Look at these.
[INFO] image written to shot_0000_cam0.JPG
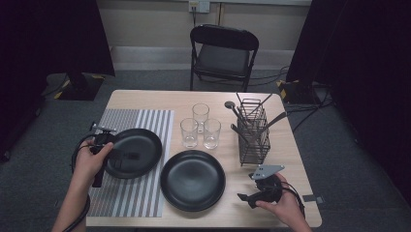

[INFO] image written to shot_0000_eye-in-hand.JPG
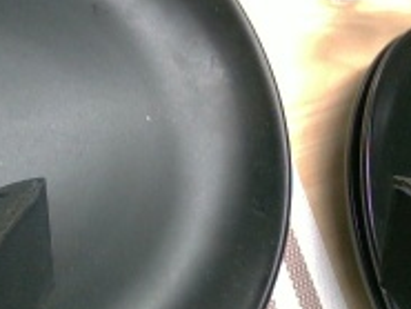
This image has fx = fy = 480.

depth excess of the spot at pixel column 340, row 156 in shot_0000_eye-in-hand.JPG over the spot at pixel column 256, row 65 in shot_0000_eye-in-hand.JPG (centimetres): 4.9
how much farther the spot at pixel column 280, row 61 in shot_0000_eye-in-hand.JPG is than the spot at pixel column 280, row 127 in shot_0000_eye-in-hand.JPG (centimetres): 5.0
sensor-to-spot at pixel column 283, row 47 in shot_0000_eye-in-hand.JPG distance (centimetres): 24.2
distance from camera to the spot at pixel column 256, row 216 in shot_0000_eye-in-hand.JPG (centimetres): 17.8
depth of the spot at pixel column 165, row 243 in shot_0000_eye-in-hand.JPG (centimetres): 17.1
